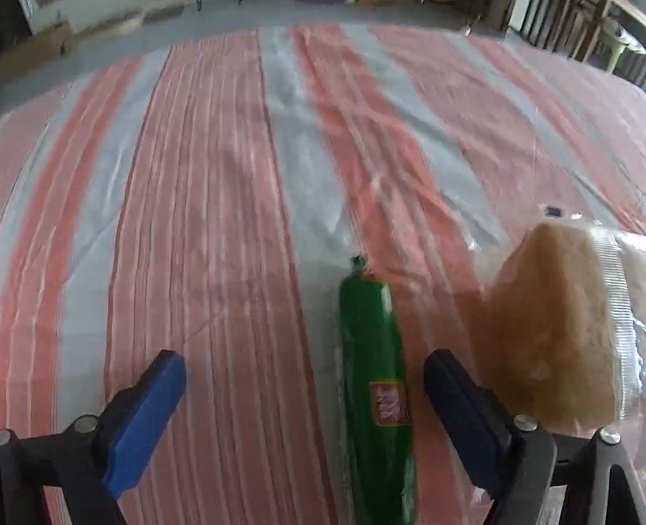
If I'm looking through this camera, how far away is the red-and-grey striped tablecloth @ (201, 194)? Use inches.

Close to 6.1 inches.

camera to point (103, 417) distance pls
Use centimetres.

Point (103, 417) sits about 6.7 centimetres away.

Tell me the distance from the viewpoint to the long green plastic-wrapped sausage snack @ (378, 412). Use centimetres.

The long green plastic-wrapped sausage snack @ (378, 412) sits about 9.0 centimetres away.

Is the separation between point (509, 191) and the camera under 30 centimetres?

yes

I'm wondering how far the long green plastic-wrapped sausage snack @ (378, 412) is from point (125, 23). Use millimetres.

I get 2479 millimetres.

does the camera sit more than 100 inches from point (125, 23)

no

